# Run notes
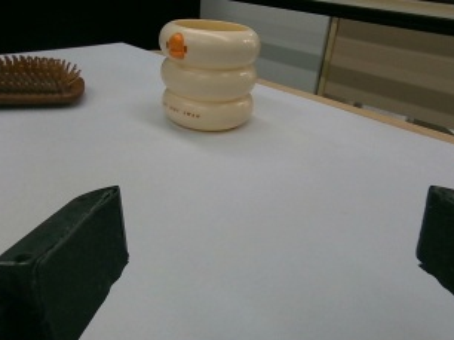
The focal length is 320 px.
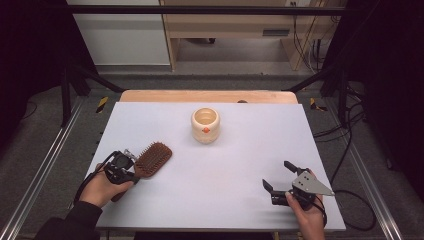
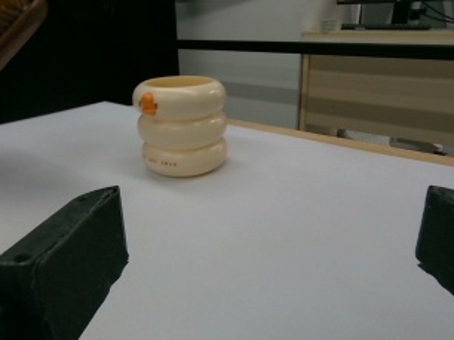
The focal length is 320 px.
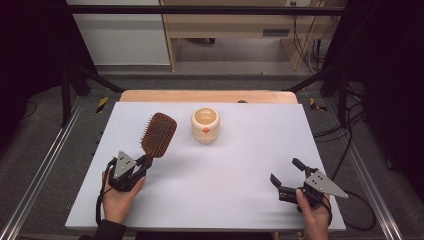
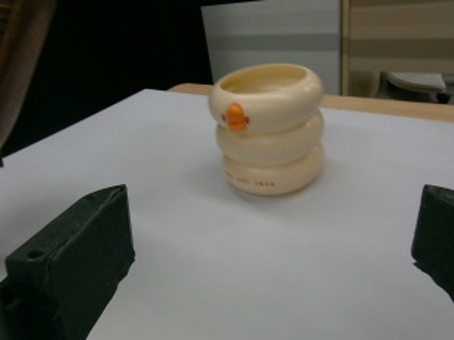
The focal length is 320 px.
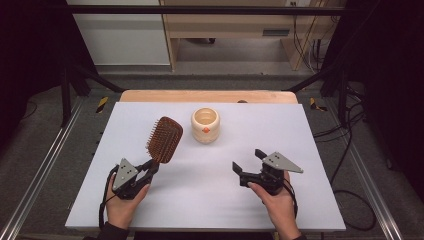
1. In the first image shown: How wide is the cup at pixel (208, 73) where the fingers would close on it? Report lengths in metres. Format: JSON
{"value_m": 0.097}
